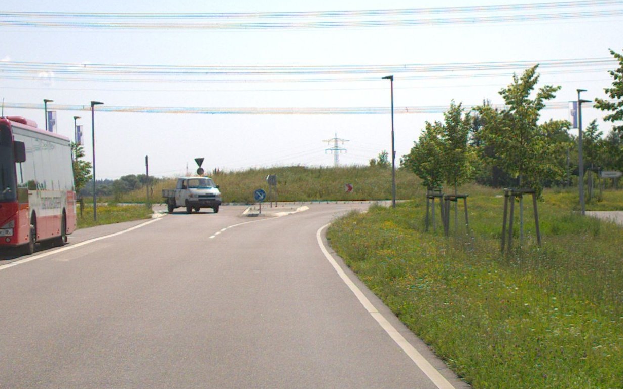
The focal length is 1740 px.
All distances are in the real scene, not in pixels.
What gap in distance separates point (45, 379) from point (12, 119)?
78.9 feet

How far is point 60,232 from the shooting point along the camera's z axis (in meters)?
41.2

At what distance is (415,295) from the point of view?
22.5 m

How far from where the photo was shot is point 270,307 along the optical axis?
2135 centimetres

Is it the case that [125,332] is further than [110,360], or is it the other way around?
[125,332]

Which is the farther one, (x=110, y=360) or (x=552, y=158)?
(x=552, y=158)

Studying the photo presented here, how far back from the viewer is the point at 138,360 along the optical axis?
48.5ft

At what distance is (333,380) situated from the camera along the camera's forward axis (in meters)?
13.4

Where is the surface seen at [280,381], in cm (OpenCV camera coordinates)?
(-24, 144, 1340)

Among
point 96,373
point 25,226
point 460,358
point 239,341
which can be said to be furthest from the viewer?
point 25,226

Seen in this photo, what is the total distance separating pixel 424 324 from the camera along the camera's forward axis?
18.8 metres

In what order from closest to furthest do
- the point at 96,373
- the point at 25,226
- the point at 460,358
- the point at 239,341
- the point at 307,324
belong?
the point at 96,373 → the point at 460,358 → the point at 239,341 → the point at 307,324 → the point at 25,226

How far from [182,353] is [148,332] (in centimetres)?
222

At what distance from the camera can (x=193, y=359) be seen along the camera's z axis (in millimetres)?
15038

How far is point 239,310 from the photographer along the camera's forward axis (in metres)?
20.9

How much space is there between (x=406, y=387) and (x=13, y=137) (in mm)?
25018

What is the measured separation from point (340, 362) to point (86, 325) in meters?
4.49

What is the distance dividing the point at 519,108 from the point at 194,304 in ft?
56.8

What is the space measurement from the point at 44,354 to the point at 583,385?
5877 millimetres

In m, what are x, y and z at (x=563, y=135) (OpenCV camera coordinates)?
(5.46, -1.27, 37.74)

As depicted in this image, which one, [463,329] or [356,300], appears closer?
[463,329]

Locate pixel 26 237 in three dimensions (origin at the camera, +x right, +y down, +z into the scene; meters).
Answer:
(-6.06, 0.92, 36.80)

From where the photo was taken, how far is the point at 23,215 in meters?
36.8
